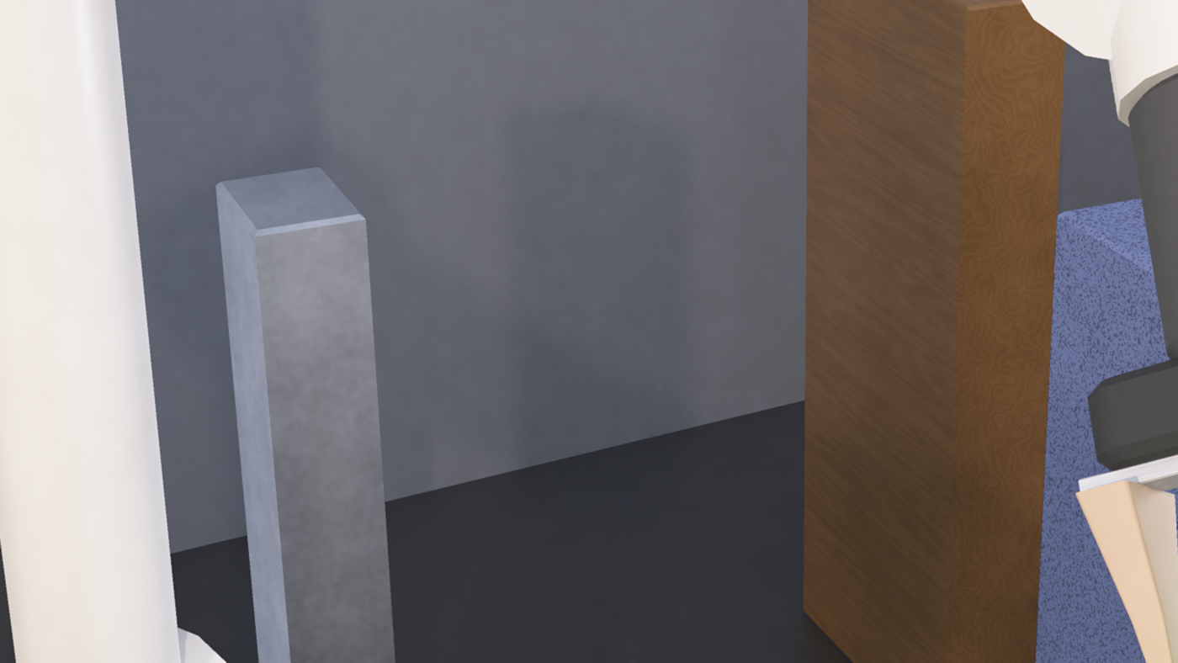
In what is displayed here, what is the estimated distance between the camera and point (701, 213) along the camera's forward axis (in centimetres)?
381.2

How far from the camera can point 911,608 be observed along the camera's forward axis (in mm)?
3078

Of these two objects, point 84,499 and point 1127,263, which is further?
point 1127,263

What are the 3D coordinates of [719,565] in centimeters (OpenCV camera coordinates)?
(18.2, 32.6, 352.9)

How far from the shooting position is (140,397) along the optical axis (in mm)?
1005

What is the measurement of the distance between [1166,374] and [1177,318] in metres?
0.018

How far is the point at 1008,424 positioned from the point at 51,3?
6.957 ft

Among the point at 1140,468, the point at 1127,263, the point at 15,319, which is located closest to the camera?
the point at 1140,468

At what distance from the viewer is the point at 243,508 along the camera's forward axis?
143.09 inches

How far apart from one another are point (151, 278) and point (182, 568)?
0.423m

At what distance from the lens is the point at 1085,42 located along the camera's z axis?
766mm

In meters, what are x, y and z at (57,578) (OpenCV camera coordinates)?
(-0.212, 0.099, 1.014)

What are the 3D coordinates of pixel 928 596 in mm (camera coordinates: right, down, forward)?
(405, 317, 3028)

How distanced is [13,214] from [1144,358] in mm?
1179

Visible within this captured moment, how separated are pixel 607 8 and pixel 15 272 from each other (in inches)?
106.47

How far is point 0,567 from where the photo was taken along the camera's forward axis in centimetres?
235.1

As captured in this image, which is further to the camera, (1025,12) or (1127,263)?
(1025,12)

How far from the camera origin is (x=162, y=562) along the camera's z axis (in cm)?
104.1

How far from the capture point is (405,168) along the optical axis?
356.2cm

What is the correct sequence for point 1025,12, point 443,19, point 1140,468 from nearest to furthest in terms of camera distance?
point 1140,468
point 1025,12
point 443,19

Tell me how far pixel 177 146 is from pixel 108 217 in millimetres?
2464

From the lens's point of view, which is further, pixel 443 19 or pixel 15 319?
pixel 443 19

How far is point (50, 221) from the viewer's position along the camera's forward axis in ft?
3.129
